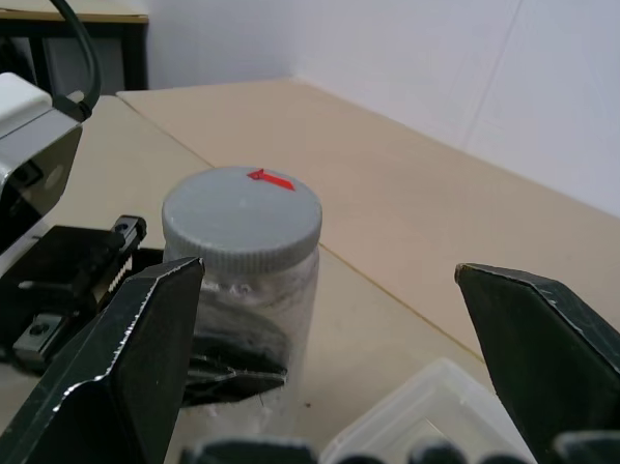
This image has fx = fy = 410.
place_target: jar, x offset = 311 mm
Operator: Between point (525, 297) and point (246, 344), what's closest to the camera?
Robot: Closer: point (525, 297)
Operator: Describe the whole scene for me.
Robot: A clear jar with a grey screw-on lid stands on a light tabletop, with black gripper jaws on both sides of the view. A translucent plastic container sits in front, and a silver and black device with a cable is at the left. There's a plain white wall or panel behind the table.
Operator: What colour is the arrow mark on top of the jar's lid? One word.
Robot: Red
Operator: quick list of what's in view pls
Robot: Lidded jar, plastic container, gripper jaws, cabled device, tabletop
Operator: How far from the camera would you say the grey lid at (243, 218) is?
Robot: 12.1 cm from the camera.
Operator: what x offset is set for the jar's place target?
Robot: 311 mm
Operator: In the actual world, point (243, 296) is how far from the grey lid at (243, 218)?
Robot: It comes to 2.3 cm.
